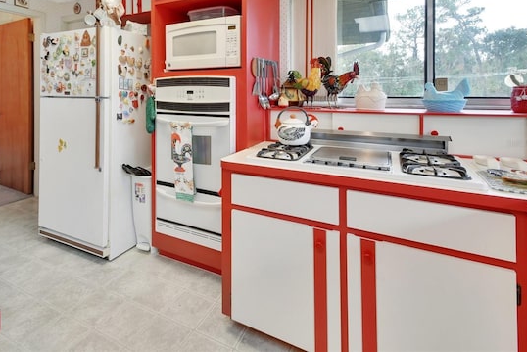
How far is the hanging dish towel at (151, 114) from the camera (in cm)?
233.0
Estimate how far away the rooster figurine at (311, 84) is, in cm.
222.4
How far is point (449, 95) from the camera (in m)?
1.812
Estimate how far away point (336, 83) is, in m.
2.209
